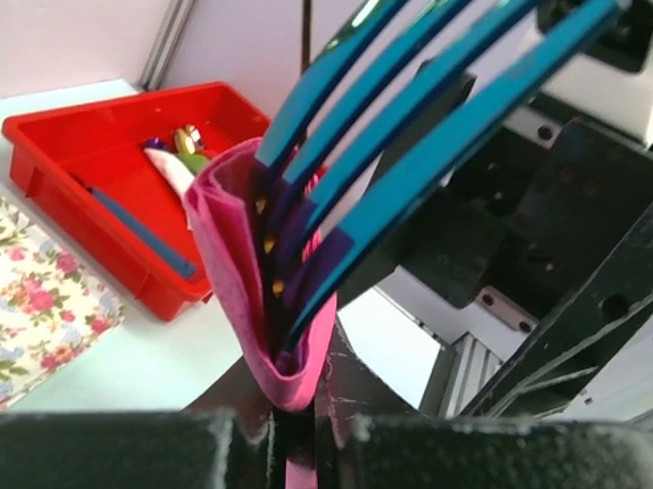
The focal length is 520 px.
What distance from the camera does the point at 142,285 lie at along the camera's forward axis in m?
0.550

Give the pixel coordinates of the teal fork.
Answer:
(437, 70)

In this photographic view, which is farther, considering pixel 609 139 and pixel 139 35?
pixel 139 35

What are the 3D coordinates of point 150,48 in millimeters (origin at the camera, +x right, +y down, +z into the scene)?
(-308, -342, 897)

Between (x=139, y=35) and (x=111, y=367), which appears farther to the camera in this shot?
(x=139, y=35)

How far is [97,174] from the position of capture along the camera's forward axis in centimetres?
67.6

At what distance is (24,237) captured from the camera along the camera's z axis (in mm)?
544

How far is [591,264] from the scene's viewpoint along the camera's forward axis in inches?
7.98

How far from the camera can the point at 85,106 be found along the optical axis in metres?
0.642

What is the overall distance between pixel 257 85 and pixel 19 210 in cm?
46.8

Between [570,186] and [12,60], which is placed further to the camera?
[12,60]

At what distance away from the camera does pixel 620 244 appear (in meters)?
0.176

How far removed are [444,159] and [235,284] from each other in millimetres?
38

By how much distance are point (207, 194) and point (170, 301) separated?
19.52 inches

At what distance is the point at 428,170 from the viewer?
7.2 cm

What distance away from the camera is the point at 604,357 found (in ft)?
0.666

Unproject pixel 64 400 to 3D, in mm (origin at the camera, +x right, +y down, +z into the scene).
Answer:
(-236, 140, 451)

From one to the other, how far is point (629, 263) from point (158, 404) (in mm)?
448
